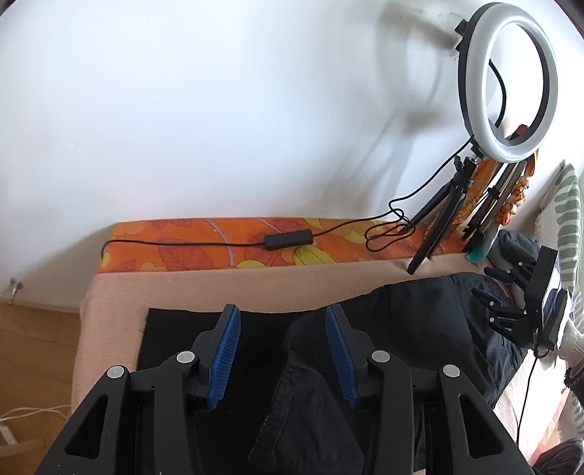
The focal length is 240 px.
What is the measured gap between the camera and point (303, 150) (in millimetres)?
313

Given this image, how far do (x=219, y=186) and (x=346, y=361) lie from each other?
0.30 meters

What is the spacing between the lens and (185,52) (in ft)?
0.59

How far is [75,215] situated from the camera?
0.919 ft

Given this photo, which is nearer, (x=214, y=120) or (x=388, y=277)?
(x=214, y=120)

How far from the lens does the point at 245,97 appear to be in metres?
0.24

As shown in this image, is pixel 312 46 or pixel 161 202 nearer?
pixel 312 46

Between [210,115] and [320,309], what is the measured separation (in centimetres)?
26.5

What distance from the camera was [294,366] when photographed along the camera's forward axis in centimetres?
22.8

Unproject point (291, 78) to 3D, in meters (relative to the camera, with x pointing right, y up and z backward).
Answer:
(0.001, 0.180, -0.234)

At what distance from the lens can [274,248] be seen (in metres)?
0.34

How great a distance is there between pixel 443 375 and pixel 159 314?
274 mm

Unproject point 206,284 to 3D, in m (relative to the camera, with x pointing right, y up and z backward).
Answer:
(-0.105, -0.057, -0.283)

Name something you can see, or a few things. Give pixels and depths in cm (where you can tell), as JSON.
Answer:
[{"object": "beige blanket", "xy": [209, 290], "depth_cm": 27.8}, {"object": "dark pants", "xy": [407, 322], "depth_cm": 28.6}, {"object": "black cloth", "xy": [177, 334], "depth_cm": 22.8}, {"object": "ring light", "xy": [510, 80]}]

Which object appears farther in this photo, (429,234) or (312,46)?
(429,234)

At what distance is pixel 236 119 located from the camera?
0.850 feet

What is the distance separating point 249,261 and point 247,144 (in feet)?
0.51

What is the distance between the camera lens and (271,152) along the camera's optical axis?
11.97 inches
